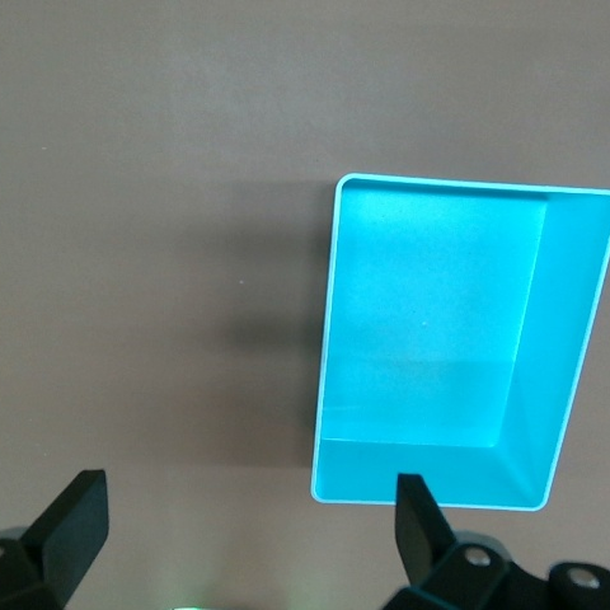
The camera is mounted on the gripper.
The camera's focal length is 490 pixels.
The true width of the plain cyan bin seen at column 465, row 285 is 25.1 cm.
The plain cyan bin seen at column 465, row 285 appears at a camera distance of 53.0 cm.
